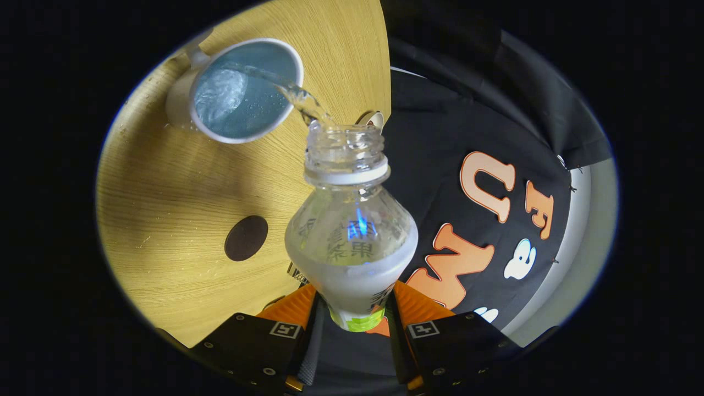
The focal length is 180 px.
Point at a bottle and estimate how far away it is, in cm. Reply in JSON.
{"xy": [350, 240], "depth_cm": 6.9}
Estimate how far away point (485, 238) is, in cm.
59.9
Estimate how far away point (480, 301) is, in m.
0.56
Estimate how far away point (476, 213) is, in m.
0.62
